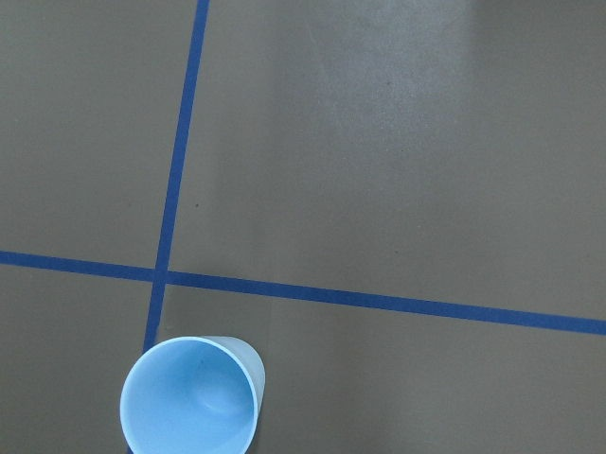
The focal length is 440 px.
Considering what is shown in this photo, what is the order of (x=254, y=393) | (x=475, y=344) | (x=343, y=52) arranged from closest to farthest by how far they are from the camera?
(x=254, y=393) < (x=475, y=344) < (x=343, y=52)

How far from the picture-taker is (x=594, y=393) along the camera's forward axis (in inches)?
11.69

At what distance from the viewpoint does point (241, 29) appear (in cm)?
34.7

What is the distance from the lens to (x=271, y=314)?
32.1cm

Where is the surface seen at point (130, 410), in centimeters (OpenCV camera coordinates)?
(-9.8, 10.6, 24.8)

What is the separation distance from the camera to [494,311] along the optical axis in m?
0.308

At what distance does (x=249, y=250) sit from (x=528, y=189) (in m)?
0.208

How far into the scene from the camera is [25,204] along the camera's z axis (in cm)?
34.7

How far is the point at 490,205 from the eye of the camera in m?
0.316

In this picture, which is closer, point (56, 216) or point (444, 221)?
point (444, 221)

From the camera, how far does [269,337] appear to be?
1.049 feet

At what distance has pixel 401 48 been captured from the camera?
0.334 meters

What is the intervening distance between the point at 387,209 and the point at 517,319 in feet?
0.388

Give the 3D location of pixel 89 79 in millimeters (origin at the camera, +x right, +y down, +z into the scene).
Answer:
(-173, -118, 354)

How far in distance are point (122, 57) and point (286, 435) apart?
319 mm

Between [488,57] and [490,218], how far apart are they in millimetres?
123

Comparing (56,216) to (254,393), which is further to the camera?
(56,216)

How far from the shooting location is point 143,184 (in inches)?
13.39

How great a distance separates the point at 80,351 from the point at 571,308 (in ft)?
1.177

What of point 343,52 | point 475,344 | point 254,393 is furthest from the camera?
point 343,52

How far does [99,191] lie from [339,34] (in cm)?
22.4

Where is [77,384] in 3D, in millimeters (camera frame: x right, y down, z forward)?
(-170, 120, 328)
